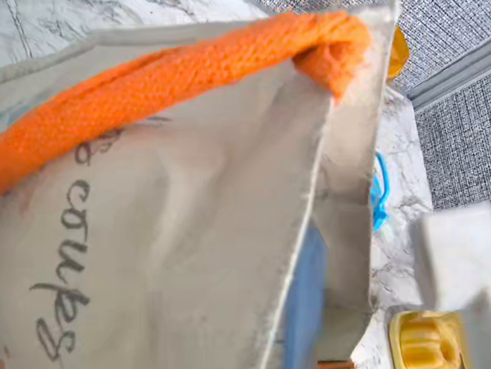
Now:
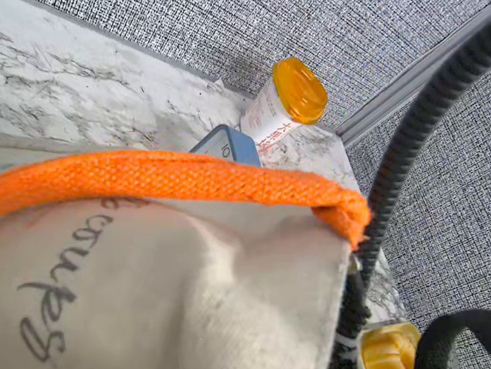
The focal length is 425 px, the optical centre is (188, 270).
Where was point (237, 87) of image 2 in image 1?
hidden
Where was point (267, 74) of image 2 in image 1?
hidden
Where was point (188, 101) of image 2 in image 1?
hidden
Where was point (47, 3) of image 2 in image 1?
out of view
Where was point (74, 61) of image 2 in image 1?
out of view
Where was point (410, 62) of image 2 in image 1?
out of view
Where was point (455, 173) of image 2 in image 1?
out of view
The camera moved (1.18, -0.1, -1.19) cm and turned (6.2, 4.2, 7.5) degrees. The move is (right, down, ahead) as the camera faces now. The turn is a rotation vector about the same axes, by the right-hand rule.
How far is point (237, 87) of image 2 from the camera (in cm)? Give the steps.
Same point in image 1: hidden, so can't triangulate
Depth: about 72.6 cm
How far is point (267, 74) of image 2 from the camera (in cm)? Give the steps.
Same point in image 1: hidden, so can't triangulate
Depth: about 73.2 cm
